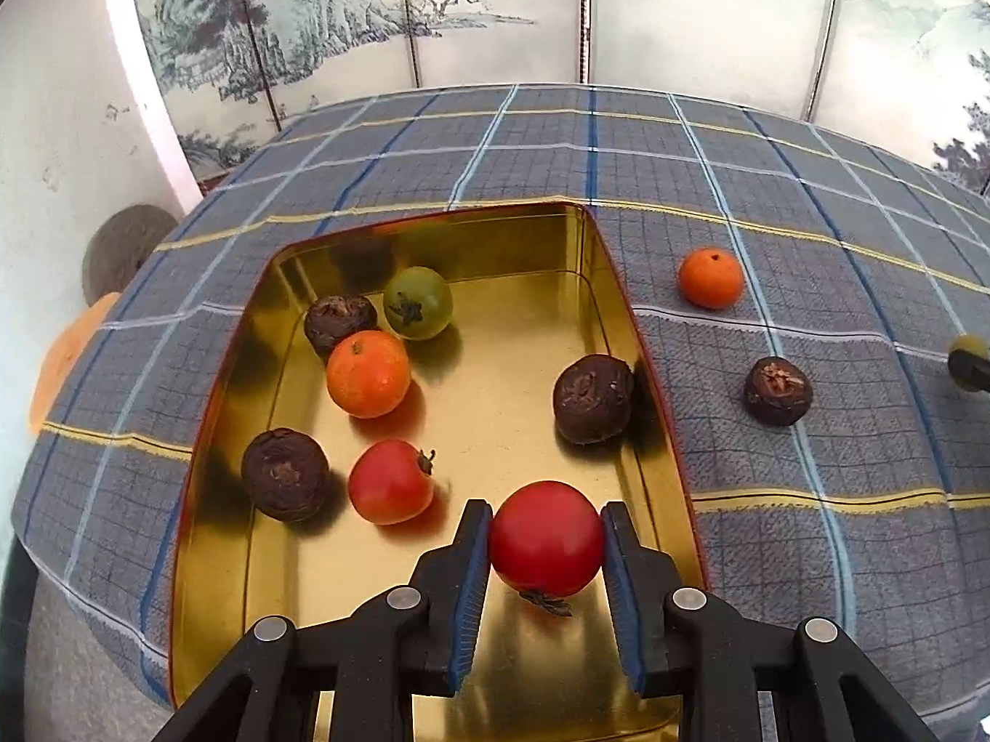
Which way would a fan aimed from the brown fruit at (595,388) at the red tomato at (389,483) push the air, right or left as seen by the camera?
left
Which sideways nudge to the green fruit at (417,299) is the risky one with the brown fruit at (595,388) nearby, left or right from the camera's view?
right
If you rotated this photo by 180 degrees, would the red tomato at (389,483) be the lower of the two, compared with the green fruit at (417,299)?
no
